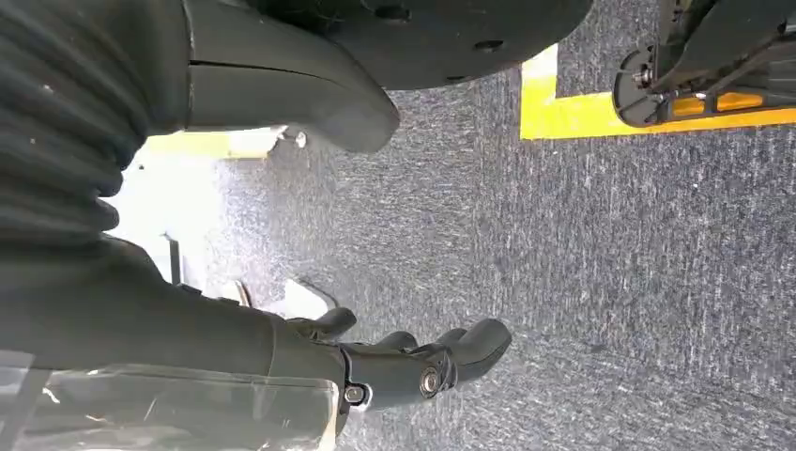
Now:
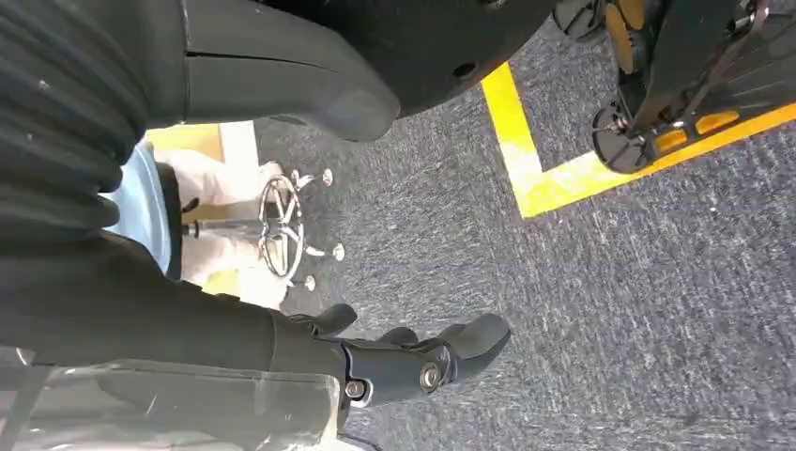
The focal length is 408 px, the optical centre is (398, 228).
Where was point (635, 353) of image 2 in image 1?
[575, 288]
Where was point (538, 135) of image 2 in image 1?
[564, 56]
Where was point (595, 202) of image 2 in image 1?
[593, 144]
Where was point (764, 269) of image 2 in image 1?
[711, 251]
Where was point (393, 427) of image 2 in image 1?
[354, 289]
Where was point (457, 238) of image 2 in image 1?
[453, 138]
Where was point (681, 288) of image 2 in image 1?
[636, 246]
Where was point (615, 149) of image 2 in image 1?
[632, 99]
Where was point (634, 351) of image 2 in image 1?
[575, 286]
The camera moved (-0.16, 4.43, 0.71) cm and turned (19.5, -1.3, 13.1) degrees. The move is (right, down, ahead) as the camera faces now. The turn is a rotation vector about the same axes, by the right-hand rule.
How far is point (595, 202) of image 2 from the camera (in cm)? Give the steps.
Match in image 1: (593, 144)
Lens distortion: small
Without the rotation = (593, 144) rotated by (-19.5, 1.3, -13.1) degrees = (591, 241)
Shift in y = 241 - 202 = 39 px
Pixels from centre = 241 - 228 = 13 px
Depth = (focal length · move down - pixels from centre · move ahead) / shift = (408 · 4.43 - 13 · 0.71) / 39 = (1807.44 - 9.23) / 39 = 1798.21 / 39 = 46.1 cm
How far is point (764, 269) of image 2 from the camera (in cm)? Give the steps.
Match in image 1: (711, 251)
Lens distortion: small
Without the rotation = (711, 251) rotated by (-19.5, 1.3, -13.1) degrees = (755, 318)
Shift in y = 318 - 269 = 49 px
Pixels from centre = 318 - 228 = 90 px
Depth = (focal length · move down - pixels from centre · move ahead) / shift = (408 · 4.43 - 90 · 0.71) / 49 = (1807.44 - 63.9) / 49 = 1743.54 / 49 = 35.6 cm
